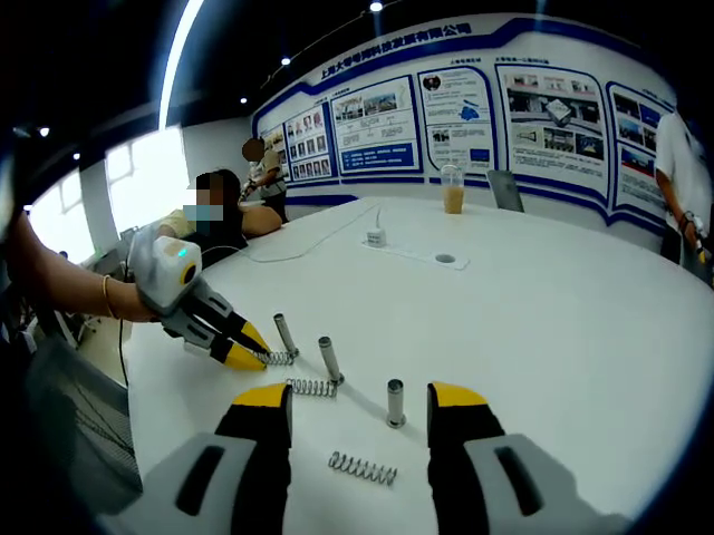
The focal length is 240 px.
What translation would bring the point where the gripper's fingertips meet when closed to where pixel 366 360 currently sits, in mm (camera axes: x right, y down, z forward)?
(2, 32, 122)

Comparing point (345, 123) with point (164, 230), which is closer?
point (164, 230)

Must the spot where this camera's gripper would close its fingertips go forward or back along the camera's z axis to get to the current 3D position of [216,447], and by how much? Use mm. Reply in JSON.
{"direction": "back", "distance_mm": 77}

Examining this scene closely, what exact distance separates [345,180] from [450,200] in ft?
8.01

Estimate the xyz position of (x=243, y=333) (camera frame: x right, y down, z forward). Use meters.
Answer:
(-0.139, 0.069, 0.249)

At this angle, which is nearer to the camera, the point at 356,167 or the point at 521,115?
the point at 521,115

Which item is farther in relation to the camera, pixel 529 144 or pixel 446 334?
pixel 529 144

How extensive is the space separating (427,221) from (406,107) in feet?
6.29

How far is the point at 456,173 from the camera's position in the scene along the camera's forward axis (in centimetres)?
70.9

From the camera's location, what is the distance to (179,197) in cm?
325.7

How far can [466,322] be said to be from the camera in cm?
27.8

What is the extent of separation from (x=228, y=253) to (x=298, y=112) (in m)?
3.28

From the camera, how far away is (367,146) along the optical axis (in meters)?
2.42

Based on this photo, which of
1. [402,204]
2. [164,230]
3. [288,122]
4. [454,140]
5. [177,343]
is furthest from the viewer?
[288,122]

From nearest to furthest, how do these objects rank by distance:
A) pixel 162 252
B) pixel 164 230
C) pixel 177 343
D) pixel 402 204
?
1. pixel 162 252
2. pixel 177 343
3. pixel 164 230
4. pixel 402 204

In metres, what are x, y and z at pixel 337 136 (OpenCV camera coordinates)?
(-0.304, -1.789, 2.631)

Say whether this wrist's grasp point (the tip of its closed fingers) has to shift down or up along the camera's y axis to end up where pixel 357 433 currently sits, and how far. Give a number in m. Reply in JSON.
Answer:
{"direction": "down", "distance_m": 0.073}

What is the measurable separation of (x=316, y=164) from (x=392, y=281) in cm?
326.1

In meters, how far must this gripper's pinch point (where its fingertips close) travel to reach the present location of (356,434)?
0.09

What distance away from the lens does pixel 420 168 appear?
84.65 inches

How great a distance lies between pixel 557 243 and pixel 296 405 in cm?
68.5

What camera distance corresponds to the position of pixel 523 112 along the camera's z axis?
1189mm

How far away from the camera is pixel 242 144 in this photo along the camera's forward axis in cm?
388.5

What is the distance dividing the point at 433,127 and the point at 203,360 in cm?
235.9

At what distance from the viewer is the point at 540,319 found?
0.25 meters

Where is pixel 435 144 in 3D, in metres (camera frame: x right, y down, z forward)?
(0.708, -1.249, 1.903)

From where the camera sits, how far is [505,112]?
1297mm
